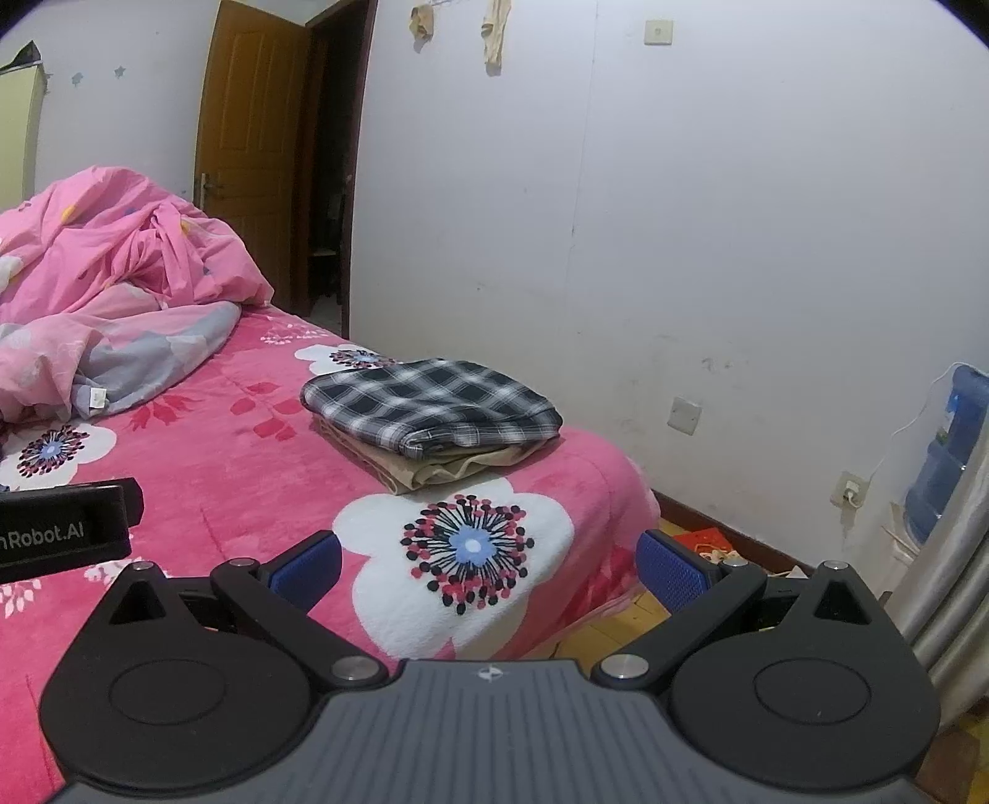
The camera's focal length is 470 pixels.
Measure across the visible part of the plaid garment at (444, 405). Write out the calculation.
Actual size: about 25.5 cm
Opposite edges: (327, 422), (536, 393)
Size in pixels = sqrt((536 - 327)^2 + (422 - 393)^2) = 211 px
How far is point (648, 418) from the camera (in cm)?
123.6
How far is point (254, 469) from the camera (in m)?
0.477
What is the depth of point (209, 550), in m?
0.350
